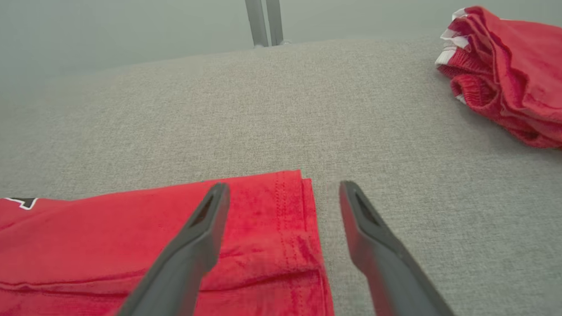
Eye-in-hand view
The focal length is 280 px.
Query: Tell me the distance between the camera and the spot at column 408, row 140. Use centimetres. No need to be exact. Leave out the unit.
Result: 23
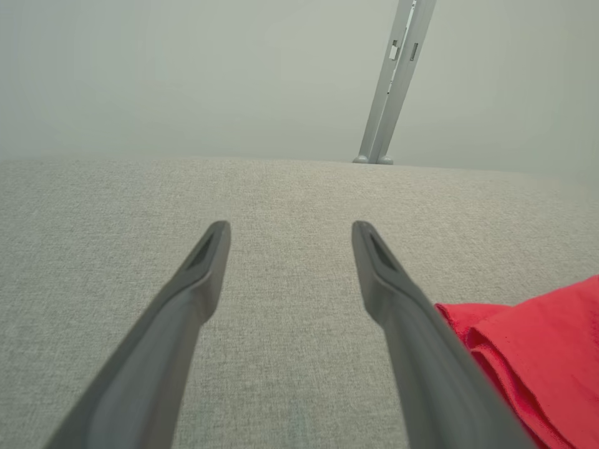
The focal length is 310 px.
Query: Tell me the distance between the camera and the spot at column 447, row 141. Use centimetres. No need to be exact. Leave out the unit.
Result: 78
